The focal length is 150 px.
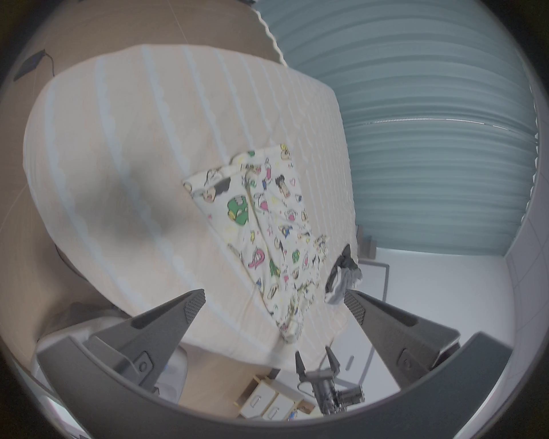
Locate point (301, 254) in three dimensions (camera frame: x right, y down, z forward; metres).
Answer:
(0.087, 0.116, 0.479)

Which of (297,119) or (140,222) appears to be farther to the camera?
(297,119)

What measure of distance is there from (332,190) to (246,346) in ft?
2.49

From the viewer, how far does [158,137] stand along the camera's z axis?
148 mm

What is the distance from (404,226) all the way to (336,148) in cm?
141.8

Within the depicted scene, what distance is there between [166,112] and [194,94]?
0.204 ft

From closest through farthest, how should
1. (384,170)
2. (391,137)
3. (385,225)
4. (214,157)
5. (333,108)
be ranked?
1. (214,157)
2. (333,108)
3. (391,137)
4. (384,170)
5. (385,225)

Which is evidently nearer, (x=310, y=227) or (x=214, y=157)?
(x=214, y=157)

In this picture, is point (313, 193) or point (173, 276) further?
point (313, 193)

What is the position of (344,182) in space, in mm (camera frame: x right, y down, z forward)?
(512, -276, 1009)

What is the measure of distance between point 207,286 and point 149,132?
24.2cm

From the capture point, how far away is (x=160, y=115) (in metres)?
0.14

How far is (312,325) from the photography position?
66.0cm

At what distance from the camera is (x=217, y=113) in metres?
0.21

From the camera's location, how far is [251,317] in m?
0.30

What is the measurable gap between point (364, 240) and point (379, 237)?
0.809 feet

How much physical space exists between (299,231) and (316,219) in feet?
0.52

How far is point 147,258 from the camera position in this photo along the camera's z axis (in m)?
0.15

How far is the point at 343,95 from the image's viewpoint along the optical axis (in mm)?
1003

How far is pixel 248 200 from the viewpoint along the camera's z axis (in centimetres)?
26.0

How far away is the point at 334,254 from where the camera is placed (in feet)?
2.75

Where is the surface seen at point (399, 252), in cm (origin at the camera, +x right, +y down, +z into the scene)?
(169.4, 45.1, 163.6)

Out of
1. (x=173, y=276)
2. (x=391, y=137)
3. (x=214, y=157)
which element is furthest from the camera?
(x=391, y=137)
